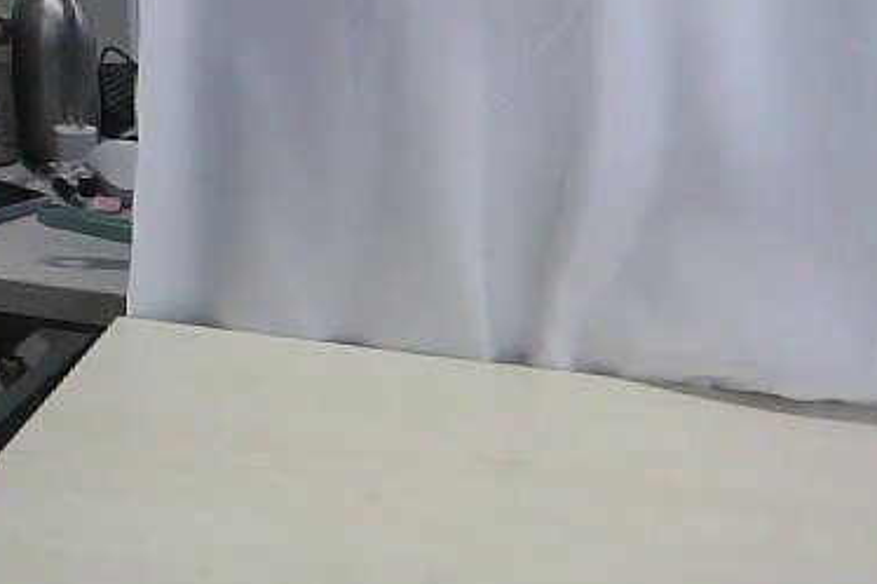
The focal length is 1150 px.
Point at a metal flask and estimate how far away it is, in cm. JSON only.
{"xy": [52, 38], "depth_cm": 92.9}
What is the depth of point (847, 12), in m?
0.575
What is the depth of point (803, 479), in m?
0.599
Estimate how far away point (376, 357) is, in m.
0.689
